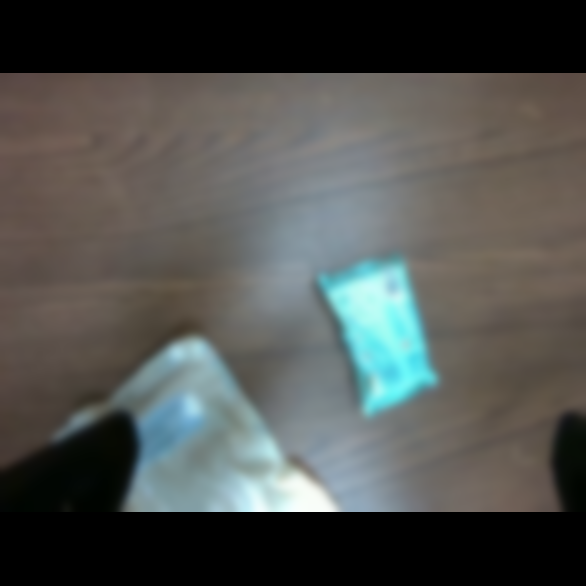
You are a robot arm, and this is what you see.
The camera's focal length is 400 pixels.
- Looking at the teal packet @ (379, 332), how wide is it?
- 7cm.
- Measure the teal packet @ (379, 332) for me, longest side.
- 13cm.
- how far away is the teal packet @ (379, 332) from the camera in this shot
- 35cm.
